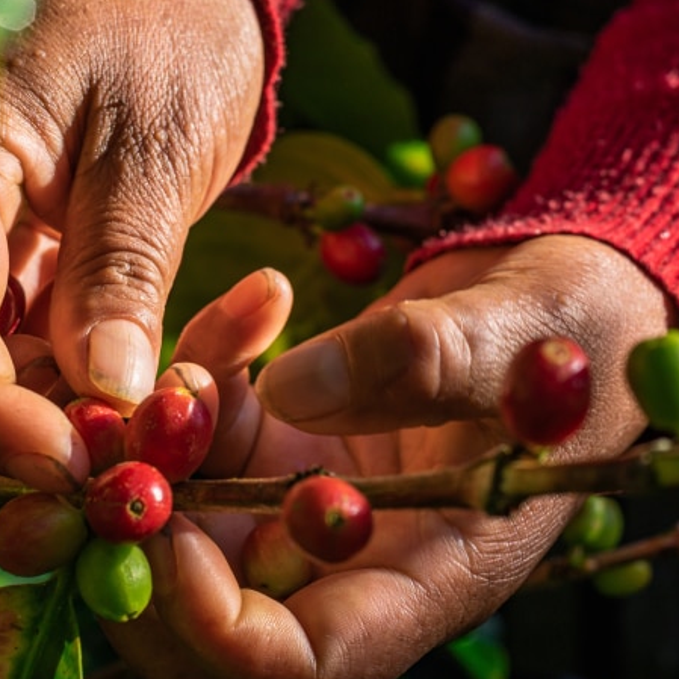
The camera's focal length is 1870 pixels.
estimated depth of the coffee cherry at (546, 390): 25.9 centimeters
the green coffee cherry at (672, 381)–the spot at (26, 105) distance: 14.5 centimeters
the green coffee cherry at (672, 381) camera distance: 25.0 centimeters
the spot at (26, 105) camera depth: 34.7 centimeters
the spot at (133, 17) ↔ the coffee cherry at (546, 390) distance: 14.7 centimeters
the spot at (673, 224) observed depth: 38.2 centimeters
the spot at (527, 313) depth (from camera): 33.8 centimeters
